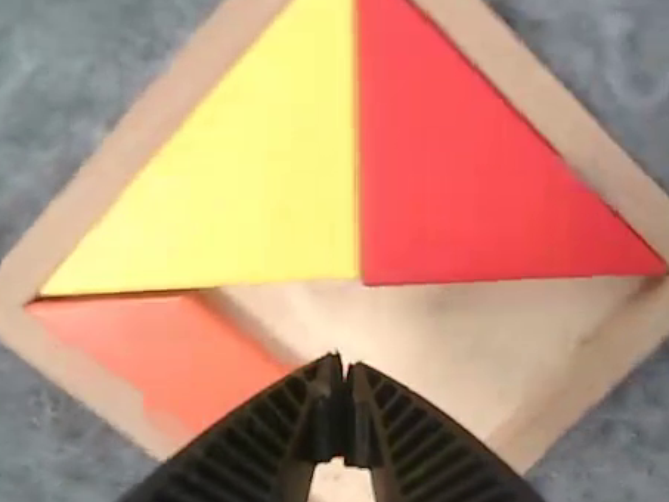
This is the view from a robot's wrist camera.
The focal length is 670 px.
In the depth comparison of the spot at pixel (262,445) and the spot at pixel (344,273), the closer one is the spot at pixel (262,445).
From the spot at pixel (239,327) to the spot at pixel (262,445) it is 5.8 centimetres.
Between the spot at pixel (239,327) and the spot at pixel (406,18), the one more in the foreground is the spot at pixel (406,18).
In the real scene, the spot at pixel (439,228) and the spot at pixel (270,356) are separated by 4.9 centimetres, point to point.
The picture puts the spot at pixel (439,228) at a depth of 14.4 centimetres.
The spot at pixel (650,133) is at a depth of 14.8 centimetres.
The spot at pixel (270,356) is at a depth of 15.6 centimetres.
